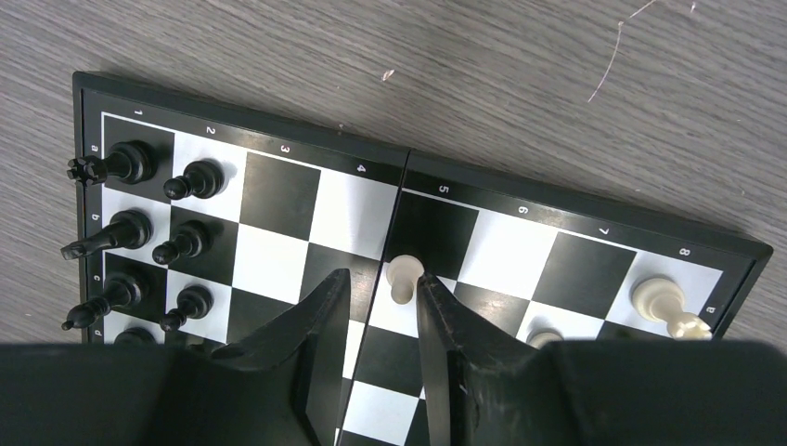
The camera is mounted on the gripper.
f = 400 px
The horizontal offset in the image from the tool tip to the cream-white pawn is 0.010 meters right.
